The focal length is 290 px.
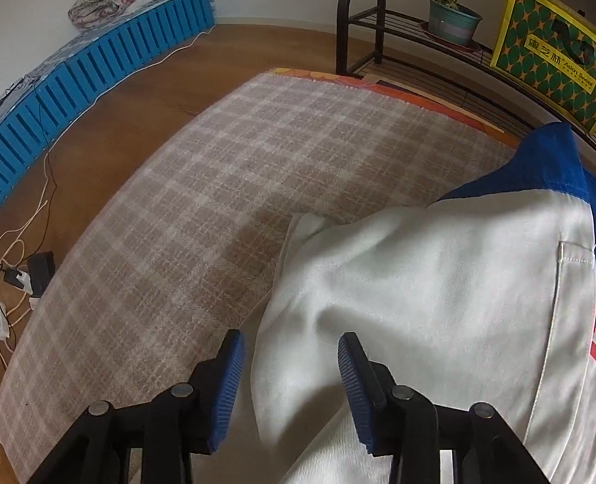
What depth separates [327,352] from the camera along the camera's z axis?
0.12 m

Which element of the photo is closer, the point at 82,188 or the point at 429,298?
the point at 429,298

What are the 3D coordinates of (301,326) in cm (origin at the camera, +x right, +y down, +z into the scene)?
(0.2, 3.9, 12.9)

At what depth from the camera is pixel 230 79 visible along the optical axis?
90.0 centimetres

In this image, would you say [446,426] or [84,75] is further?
[84,75]

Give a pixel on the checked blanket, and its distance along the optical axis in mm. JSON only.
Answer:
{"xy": [216, 196], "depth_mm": 228}

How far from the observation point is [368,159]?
0.767ft

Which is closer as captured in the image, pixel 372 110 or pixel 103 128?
pixel 372 110

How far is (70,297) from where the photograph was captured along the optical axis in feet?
0.62

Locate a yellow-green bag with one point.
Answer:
(559,57)

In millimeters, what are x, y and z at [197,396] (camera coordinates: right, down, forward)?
(-27, 41, 65)

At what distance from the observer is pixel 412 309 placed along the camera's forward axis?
127 millimetres

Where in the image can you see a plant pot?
(452, 20)

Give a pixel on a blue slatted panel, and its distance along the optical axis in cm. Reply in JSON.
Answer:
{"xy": [77, 94], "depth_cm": 89.3}

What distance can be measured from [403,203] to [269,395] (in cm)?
16.5

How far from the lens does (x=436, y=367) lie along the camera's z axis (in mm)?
114

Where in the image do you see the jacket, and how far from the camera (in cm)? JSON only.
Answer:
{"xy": [448, 288], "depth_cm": 12.5}

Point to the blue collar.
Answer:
[563, 159]

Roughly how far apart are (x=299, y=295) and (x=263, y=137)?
0.18 m

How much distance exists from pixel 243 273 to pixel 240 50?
1240 millimetres

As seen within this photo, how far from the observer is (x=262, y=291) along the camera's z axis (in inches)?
7.29

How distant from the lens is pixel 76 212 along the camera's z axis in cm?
64.0

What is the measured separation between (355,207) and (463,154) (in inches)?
5.19
